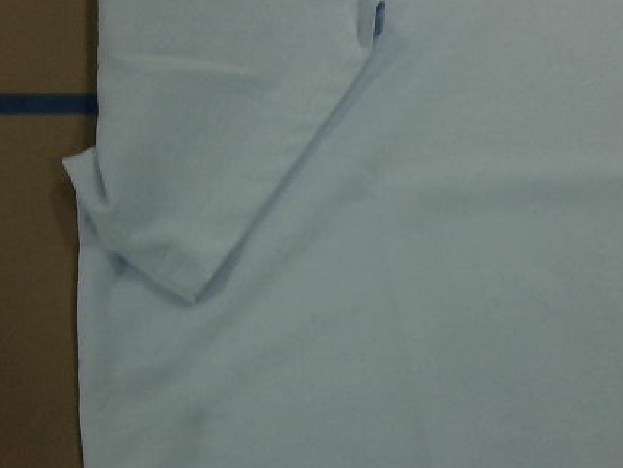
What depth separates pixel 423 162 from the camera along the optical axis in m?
0.326

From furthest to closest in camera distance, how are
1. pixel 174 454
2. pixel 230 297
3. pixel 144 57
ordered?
pixel 144 57 → pixel 230 297 → pixel 174 454

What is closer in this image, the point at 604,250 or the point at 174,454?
the point at 174,454

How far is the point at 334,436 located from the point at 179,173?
0.128 m

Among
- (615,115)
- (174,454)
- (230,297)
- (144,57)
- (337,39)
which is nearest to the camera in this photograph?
(174,454)

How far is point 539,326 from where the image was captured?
0.316 m

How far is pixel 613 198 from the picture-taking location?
1.135 feet

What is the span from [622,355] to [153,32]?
267 millimetres

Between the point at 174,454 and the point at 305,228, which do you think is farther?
the point at 305,228

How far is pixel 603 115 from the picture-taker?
36.0cm

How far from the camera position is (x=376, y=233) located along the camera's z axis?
0.308 m

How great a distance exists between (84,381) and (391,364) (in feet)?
0.410

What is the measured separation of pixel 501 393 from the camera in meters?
0.301

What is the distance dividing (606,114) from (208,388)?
0.253 meters

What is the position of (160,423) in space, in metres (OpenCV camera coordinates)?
(-0.059, 0.074, 0.264)

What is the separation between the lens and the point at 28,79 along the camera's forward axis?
0.300 m

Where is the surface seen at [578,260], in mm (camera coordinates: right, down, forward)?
(132, 13, 331)

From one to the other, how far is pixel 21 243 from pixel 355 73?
168 mm

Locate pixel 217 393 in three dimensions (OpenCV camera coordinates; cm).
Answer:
(-3.8, 6.4, 27.1)

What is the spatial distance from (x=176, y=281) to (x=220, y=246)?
2.3 cm

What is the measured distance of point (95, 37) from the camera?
12.31 inches

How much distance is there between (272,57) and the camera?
1.041 feet
